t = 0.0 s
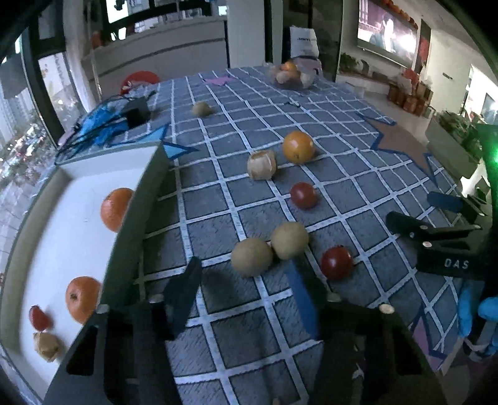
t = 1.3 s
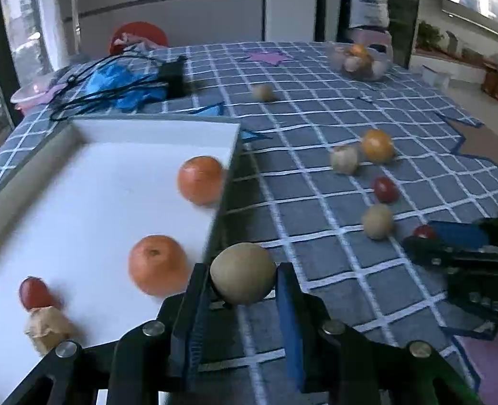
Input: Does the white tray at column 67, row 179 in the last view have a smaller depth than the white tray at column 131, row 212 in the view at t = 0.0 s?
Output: No.
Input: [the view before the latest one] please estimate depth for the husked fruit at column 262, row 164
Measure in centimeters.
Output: 16.5
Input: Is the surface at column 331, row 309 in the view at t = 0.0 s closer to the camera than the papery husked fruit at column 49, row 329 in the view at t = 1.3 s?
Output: Yes.
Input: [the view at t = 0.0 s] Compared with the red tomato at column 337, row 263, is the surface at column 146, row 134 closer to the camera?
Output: No.
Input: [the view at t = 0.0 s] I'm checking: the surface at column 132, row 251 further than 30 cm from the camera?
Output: No.
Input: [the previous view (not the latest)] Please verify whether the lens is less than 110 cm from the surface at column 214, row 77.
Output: Yes.
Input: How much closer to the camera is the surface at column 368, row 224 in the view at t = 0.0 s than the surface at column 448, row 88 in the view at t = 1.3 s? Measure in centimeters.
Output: 199.9
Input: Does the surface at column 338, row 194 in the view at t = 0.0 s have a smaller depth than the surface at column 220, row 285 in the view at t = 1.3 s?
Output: No.
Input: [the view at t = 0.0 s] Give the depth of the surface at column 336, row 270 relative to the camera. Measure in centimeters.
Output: 11.2
